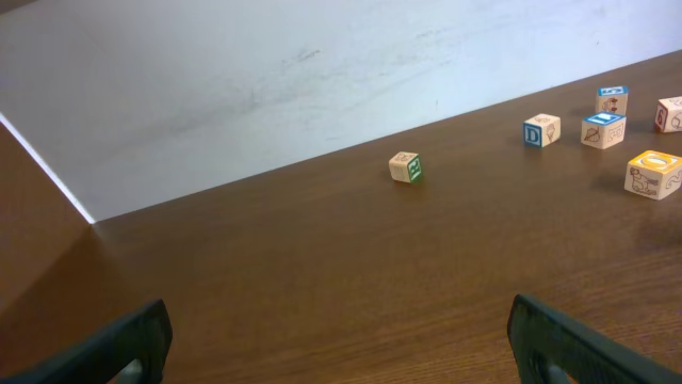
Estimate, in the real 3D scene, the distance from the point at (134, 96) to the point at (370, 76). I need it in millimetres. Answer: 388 mm.
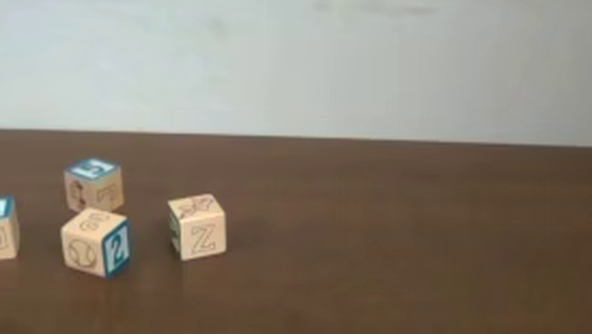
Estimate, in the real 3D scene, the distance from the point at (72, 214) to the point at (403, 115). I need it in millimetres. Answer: 297 mm.
